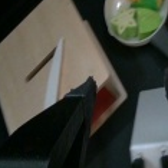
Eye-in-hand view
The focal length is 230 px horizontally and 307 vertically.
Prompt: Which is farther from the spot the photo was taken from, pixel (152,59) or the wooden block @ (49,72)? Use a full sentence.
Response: Of pixel (152,59) and the wooden block @ (49,72), the camera is farther from pixel (152,59).

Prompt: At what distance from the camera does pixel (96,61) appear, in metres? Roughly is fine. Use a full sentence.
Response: The distance from the camera to pixel (96,61) is 0.31 m.

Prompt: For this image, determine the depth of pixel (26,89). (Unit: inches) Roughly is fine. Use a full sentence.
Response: Relative to the camera, pixel (26,89) sits at a depth of 14 in.

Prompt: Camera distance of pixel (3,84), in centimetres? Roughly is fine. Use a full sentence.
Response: The camera is separated from pixel (3,84) by 37 cm.

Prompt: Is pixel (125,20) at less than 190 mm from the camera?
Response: No.

